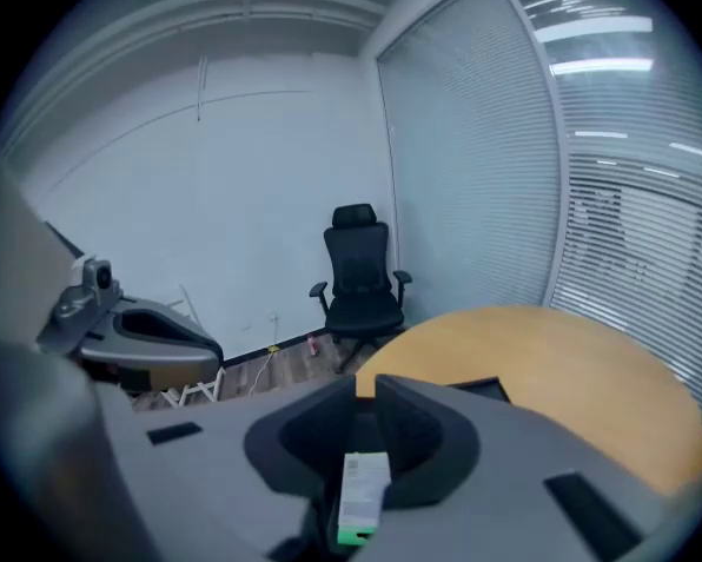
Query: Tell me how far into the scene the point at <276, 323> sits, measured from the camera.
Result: about 145.5 centimetres
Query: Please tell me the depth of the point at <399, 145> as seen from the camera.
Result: about 104.9 centimetres
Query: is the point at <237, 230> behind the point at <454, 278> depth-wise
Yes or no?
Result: yes
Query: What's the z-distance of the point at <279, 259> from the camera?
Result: about 132.5 centimetres
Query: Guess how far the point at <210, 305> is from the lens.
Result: about 119.1 centimetres
